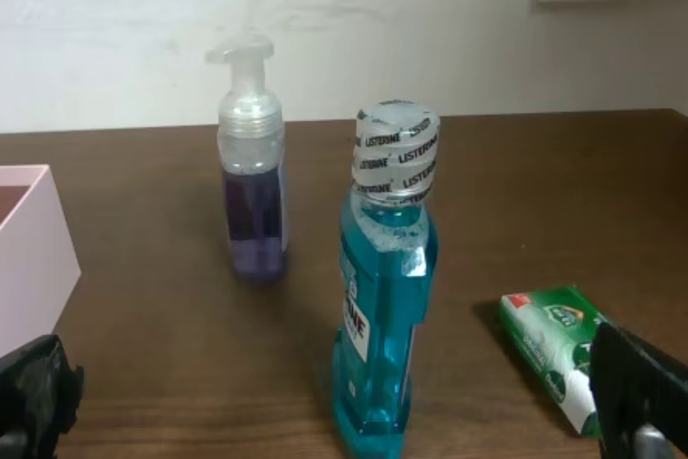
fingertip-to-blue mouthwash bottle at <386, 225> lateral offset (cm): right by 2.9
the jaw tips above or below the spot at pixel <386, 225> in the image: below
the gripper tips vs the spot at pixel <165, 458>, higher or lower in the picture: higher
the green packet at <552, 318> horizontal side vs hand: right
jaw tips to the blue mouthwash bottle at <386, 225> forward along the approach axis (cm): 9.4
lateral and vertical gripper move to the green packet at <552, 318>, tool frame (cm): right by 14.2 / down by 12.5
